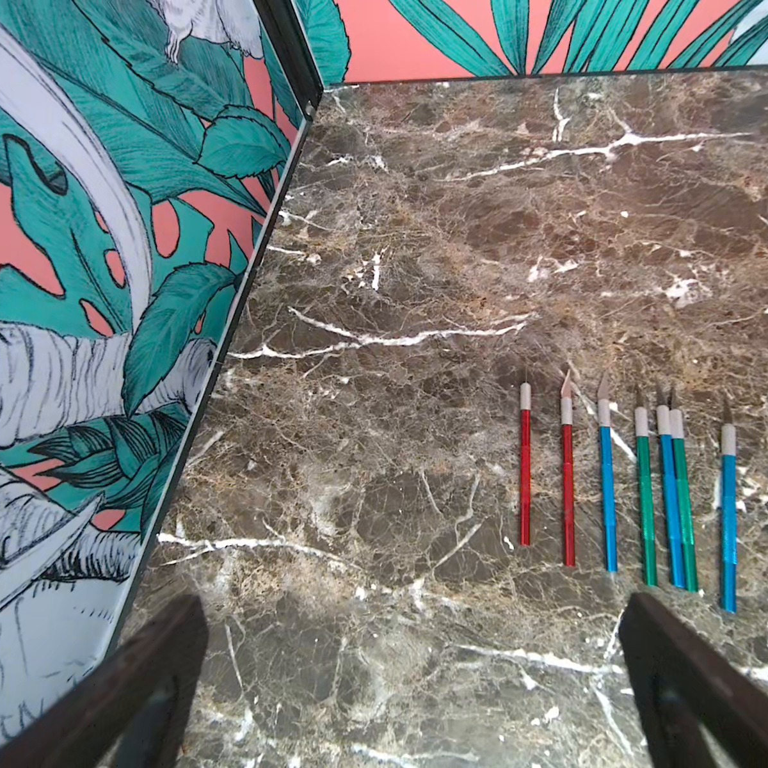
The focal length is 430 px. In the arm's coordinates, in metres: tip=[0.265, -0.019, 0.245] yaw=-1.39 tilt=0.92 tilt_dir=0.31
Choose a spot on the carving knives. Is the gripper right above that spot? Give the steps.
Carving knives: pixel (608, 498)
Going straight down, the gripper lands at: (466, 597)
Error right in the picture ≈ 0.104 m
Error up in the picture ≈ 0.058 m
Picture right, in the arm's axes = (cos(yaw), sin(yaw)) = (cos(-1.39), sin(-1.39)) = (0.180, -0.984)
Picture up, in the arm's axes = (-sin(yaw), cos(yaw)) = (0.984, 0.180)
Move = error right × picture right + error up × picture up = 0.104 × (0.180, -0.984) + 0.058 × (0.984, 0.180) = (0.076, -0.092) m
Goal = tip + move = (0.265, -0.019) + (0.076, -0.092) = (0.341, -0.111) m
Distance to move = √(0.076² + (-0.092)²) = 0.119 m
Lined up (within 0.02 m)? 0.119 ≥ 0.02, so no
